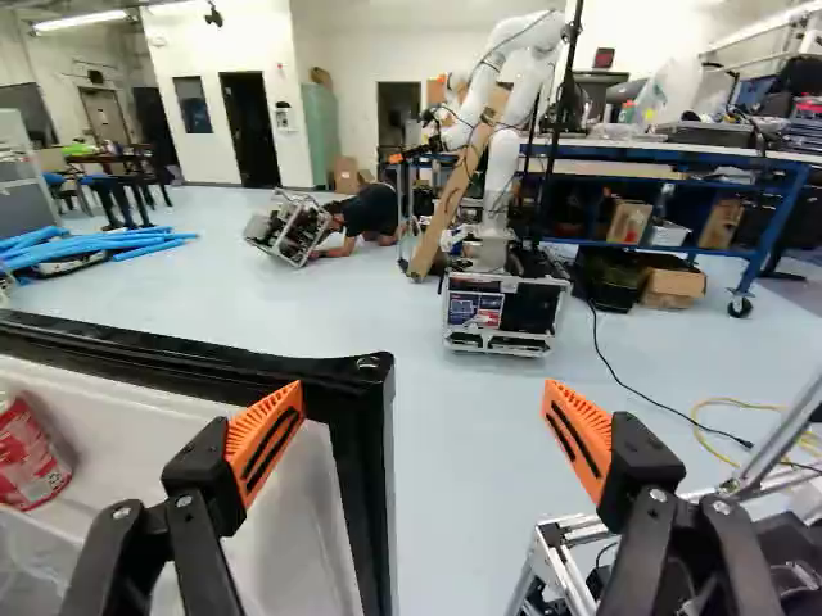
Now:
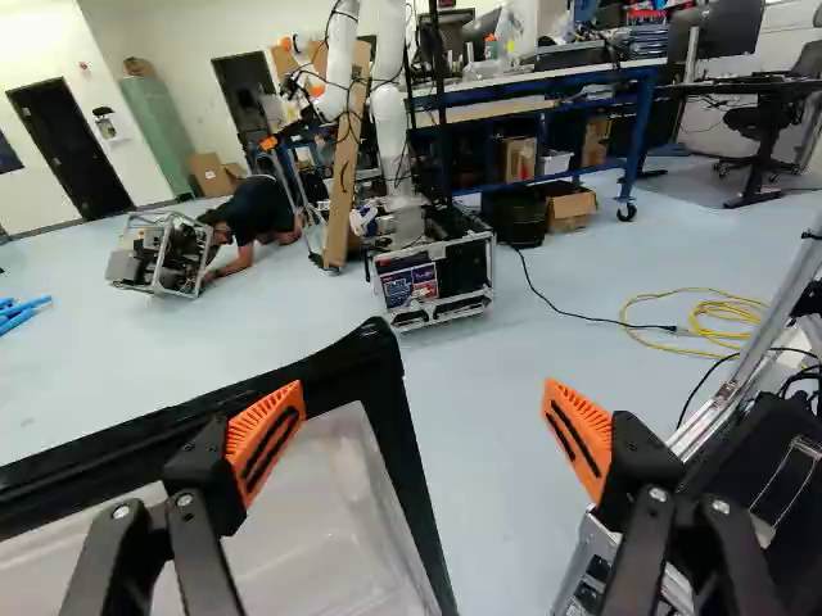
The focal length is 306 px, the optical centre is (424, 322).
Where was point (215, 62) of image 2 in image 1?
[379, 84]
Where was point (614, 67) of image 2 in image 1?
[759, 154]
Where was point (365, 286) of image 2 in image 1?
[435, 299]
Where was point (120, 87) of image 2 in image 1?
[301, 89]
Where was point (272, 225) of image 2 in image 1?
[378, 226]
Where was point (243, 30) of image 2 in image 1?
[410, 61]
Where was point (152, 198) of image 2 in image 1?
[296, 182]
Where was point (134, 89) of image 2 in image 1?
[311, 93]
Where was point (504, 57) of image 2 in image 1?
[638, 123]
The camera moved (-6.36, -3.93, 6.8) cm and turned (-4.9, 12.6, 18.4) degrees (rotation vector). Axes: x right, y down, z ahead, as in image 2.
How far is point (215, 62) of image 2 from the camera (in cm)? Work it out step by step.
Same point in image 1: (379, 84)
Lens distortion: too large to triangulate
Depth ≈ 497.2 cm
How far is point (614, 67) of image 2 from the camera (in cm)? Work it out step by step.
Same point in image 1: (759, 154)
Lens distortion: too large to triangulate
Depth ≈ 181.1 cm
